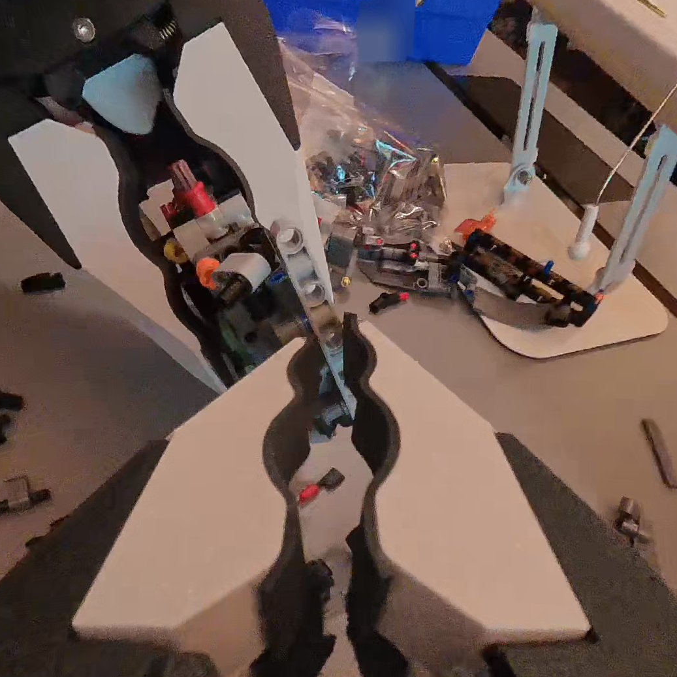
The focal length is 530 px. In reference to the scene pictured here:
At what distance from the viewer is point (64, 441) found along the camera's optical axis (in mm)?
249

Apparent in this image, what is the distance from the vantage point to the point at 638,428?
0.334 m

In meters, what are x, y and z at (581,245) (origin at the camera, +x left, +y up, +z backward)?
(-0.184, 0.065, -0.409)

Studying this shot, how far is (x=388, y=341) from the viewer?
0.124m

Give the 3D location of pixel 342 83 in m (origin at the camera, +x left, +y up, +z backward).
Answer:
(-0.004, 0.254, -0.564)

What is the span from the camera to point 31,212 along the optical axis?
0.162 metres

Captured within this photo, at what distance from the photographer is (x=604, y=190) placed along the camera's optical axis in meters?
0.545

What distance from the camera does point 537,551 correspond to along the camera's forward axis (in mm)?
71

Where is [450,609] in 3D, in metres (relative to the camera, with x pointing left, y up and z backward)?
(-0.014, -0.034, -0.063)

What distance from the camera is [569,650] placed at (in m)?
0.059

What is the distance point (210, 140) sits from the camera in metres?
0.166

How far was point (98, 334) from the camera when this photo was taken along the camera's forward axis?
0.297 meters
